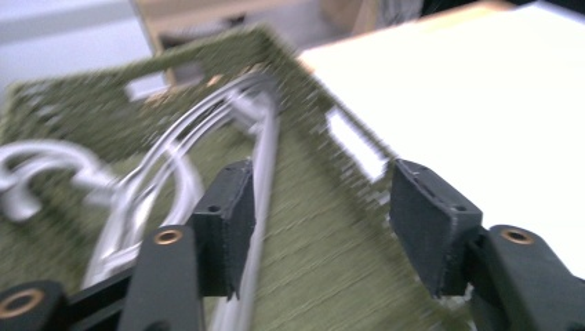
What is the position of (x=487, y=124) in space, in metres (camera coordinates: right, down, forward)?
(0.254, -0.053, 0.387)

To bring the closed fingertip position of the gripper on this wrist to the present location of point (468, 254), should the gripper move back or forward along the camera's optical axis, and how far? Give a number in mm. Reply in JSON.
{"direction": "back", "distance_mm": 43}

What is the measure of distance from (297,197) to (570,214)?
0.888 ft

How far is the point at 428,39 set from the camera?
1.798 ft

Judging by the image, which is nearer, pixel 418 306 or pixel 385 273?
pixel 418 306

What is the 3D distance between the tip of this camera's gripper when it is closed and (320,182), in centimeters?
20.8

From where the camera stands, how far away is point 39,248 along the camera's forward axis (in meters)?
0.220

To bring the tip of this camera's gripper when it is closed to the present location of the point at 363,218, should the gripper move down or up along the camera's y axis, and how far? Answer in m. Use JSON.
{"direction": "down", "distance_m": 0.041}

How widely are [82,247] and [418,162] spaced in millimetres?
363

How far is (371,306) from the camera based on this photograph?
9.36 inches

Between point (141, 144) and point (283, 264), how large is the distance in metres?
0.228

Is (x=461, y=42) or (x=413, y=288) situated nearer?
(x=413, y=288)

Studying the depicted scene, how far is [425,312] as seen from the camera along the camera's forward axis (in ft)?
0.749

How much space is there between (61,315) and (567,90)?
1.946 ft

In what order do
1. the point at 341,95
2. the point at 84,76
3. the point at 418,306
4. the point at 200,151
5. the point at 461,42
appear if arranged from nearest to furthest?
the point at 418,306 < the point at 84,76 < the point at 200,151 < the point at 341,95 < the point at 461,42

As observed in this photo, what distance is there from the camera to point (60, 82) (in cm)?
28.9

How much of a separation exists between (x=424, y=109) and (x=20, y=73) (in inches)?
56.12

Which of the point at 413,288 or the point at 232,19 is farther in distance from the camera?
the point at 232,19

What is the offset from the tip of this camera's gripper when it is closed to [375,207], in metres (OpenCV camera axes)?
(0.057, 0.026, 0.128)

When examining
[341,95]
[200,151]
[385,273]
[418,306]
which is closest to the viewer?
[418,306]

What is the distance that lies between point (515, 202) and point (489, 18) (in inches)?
18.56

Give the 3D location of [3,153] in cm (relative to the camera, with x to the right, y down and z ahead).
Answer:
(-21.1, -0.9, 21.6)

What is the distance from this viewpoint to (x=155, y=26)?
1252 millimetres

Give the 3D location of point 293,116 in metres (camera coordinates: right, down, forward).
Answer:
(0.000, -0.058, 0.355)

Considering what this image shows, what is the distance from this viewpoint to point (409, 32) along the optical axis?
22.83 inches

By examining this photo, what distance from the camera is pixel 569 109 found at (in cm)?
40.0

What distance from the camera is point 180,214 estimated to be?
255mm
